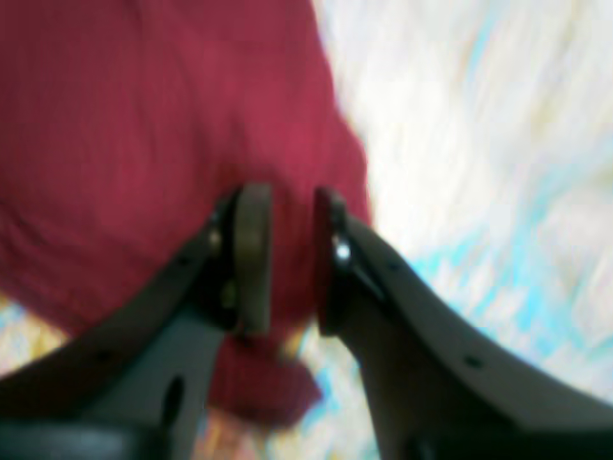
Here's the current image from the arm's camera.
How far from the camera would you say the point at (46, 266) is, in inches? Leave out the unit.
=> 8.7
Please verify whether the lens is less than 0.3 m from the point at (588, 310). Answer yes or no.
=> yes
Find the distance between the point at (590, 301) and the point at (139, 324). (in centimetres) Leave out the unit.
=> 21.4
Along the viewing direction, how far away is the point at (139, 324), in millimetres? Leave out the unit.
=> 63
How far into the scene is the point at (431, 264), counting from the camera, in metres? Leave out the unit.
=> 0.195
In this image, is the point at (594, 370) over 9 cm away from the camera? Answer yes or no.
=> yes
